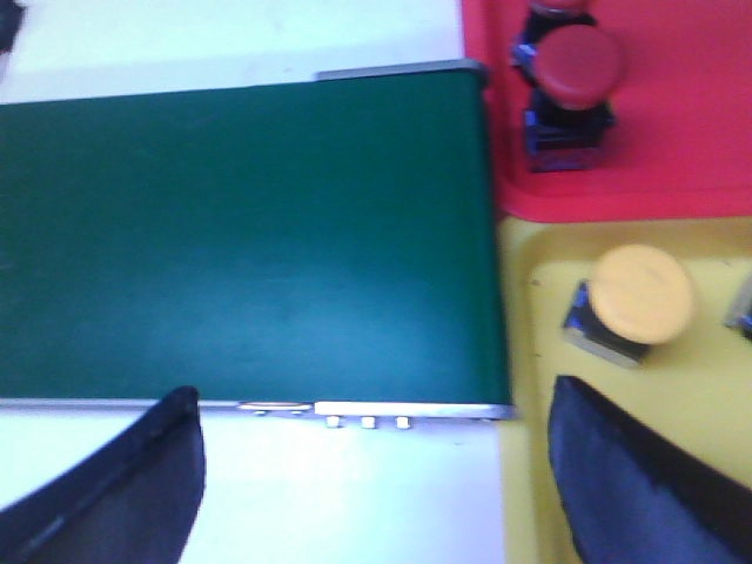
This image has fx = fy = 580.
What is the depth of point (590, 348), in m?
0.279
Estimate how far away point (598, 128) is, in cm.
27.6
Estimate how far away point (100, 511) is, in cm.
7.4
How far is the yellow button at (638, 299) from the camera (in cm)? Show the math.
Actual size ≈ 3.6 cm
Edges: (621, 335), (663, 252)
Apparent size = √((663 − 621)² + (335 − 252)²) = 93 px
Depth = focal length × actual size / apparent size = 580 × 3.6 / 93 = 22.5 cm
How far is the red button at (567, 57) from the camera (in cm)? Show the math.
Actual size ≈ 3.8 cm
Edges: (543, 37), (610, 91)
Apparent size = √((610 − 543)² + (91 − 37)²) = 86 px
Depth = focal length × actual size / apparent size = 580 × 3.8 / 86 = 25.6 cm
